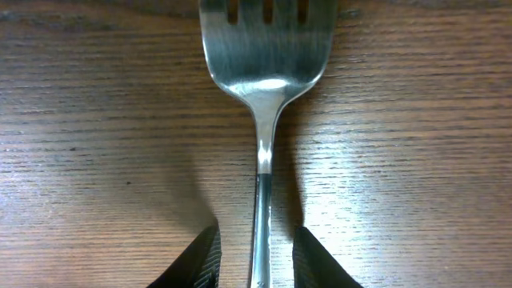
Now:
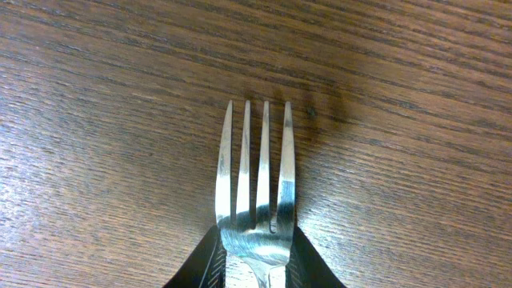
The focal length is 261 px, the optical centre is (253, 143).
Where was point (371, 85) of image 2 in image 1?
out of view
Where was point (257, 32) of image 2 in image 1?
out of view
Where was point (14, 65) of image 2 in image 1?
out of view
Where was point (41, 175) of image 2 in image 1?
out of view
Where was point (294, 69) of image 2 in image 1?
out of view
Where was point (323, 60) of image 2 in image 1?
out of view
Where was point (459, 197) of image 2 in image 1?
out of view
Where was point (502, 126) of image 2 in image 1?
out of view
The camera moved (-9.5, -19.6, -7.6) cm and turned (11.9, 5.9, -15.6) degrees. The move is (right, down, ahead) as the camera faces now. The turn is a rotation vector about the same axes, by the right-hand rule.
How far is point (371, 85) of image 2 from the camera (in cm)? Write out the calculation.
Same point in image 1: out of view, so can't triangulate
Depth ≈ 8.0 cm
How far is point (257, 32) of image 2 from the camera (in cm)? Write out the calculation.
Same point in image 1: out of view, so can't triangulate
Depth ≈ 7.6 cm
